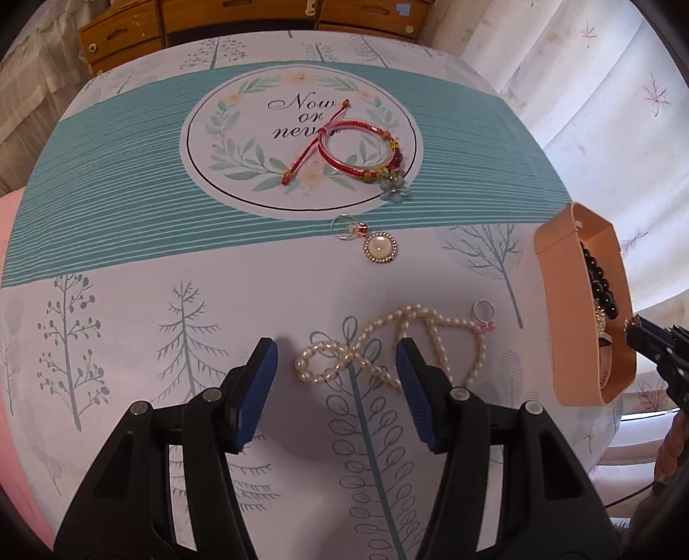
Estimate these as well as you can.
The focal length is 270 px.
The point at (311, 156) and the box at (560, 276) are 219 millimetres apart.
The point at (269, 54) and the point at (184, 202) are 229 millimetres apart.
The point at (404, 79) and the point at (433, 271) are 246 millimetres apart.
